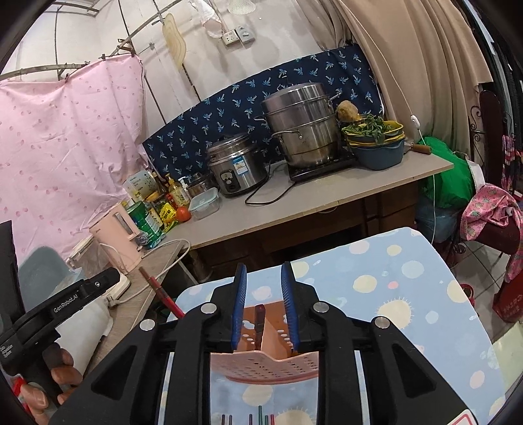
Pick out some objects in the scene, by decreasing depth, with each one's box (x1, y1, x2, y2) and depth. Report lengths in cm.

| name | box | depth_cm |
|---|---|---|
| red tomato | [176, 206, 191, 222] | 93.6 |
| clear plastic container | [188, 188, 221, 220] | 85.6 |
| silver rice cooker | [207, 133, 267, 197] | 85.5 |
| green can | [127, 201, 164, 249] | 82.1 |
| stainless steel steamer pot | [262, 83, 342, 168] | 66.2 |
| blue plastic basin | [351, 139, 405, 170] | 59.9 |
| red chopstick | [139, 267, 185, 319] | 25.0 |
| pink plastic basket | [211, 301, 318, 384] | 19.4 |

